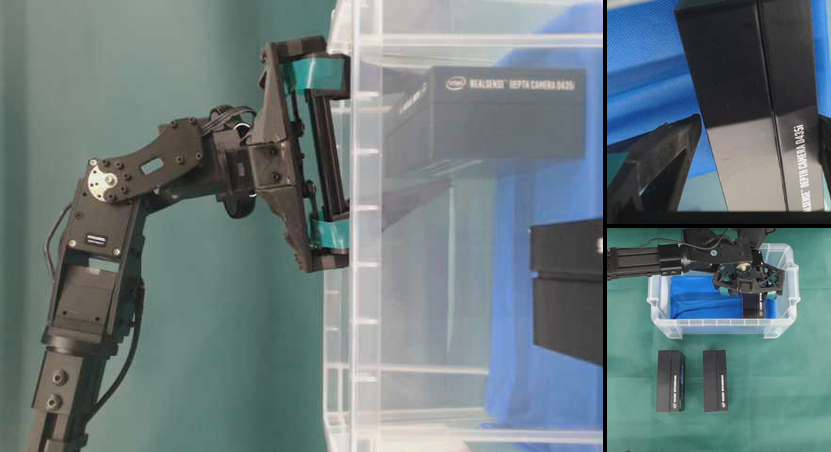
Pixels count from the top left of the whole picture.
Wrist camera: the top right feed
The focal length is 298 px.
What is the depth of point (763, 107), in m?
0.13
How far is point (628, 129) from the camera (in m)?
0.22
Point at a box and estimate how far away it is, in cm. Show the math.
Location: (742, 93)
Edge pixels: (700, 109), (817, 101)
Apparent size = sqrt((817 - 700)^2 + (109 - 101)^2) = 117 px
Real size: about 5.2 cm
Depth = focal length * real size / apparent size = 298 * 5.2 / 117 = 13.2 cm
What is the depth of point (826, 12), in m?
0.21
